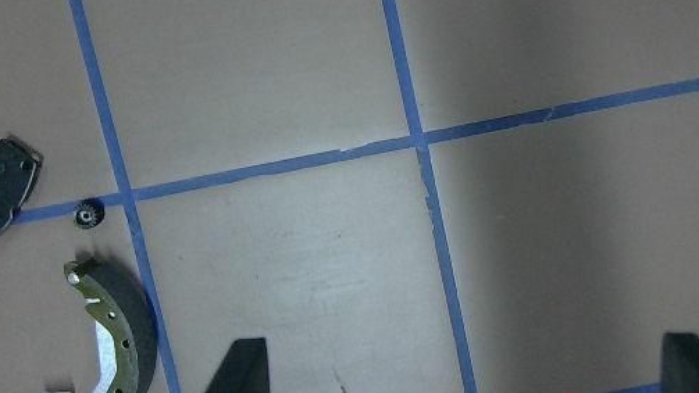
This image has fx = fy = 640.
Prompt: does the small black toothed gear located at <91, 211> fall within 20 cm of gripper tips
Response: Nope

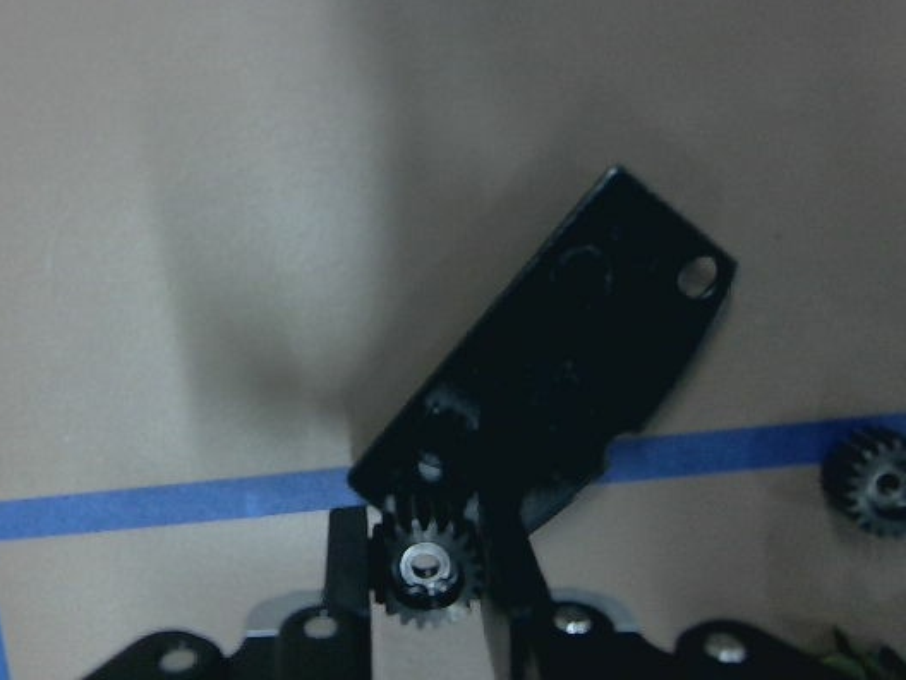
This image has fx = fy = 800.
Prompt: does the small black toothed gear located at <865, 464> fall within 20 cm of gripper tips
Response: Yep

